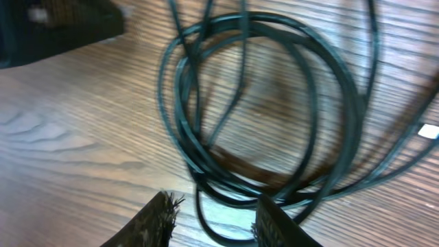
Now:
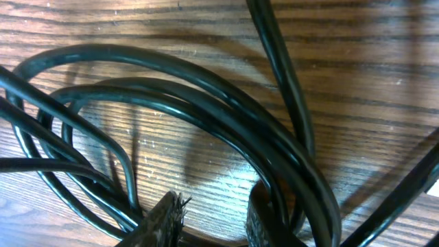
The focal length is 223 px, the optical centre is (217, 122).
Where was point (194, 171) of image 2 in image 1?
[299, 114]
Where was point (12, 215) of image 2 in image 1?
[58, 149]
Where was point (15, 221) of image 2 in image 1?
[55, 158]
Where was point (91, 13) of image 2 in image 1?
out of view
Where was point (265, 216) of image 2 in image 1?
on the gripper
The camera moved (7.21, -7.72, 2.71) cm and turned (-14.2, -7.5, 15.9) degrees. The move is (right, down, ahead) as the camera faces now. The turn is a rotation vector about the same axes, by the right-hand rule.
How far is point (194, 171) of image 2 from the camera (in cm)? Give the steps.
In image 1: (299, 114)
Lens distortion: small
Without the rotation = (299, 114) rotated by (14.2, 7.5, -15.9) degrees = (325, 26)
Parallax in y = 26 - 171 = -145 px
Pixels from centre = 26 - 122 = -96 px
Depth = (focal length * move down - pixels from centre * move ahead) / parallax = (223 * (-7.72) - (-96) * 2.71) / (-145) = (-1721.56 - (-260.16)) / (-145) = -1461.4 / (-145) = 10.1 cm
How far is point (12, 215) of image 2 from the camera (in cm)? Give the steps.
In image 1: (58, 149)
Lens distortion: small
Without the rotation = (58, 149) rotated by (14.2, 7.5, -15.9) degrees = (106, 129)
Parallax in x = 106 - 12 = 94 px
Pixels from centre = 106 - 217 = -111 px
Depth = (focal length * move right - pixels from centre * move ahead) / parallax = (223 * 7.21 - (-111) * 2.71) / 94 = (1607.83 - (-300.81)) / 94 = 1908.64 / 94 = 20.3 cm
